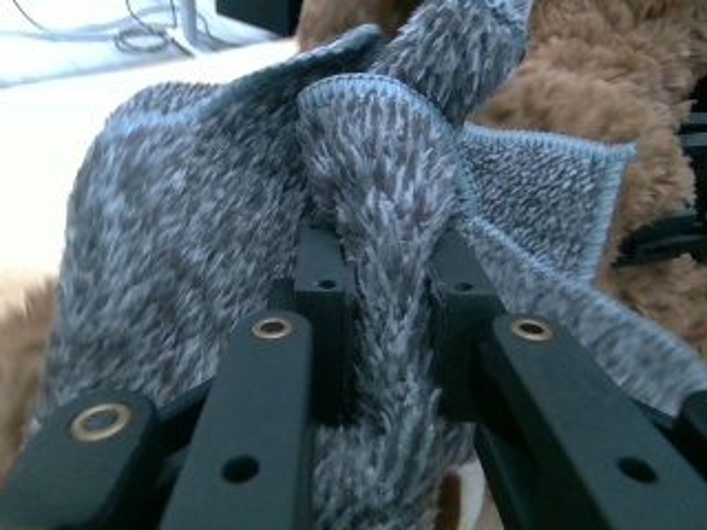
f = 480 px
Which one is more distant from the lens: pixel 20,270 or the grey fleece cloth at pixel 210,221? pixel 20,270
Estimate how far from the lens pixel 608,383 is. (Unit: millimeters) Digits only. 63
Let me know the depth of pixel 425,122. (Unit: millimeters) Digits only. 99
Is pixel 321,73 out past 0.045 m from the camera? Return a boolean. True
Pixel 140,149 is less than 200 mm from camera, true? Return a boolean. True
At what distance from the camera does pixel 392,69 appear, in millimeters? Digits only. 103
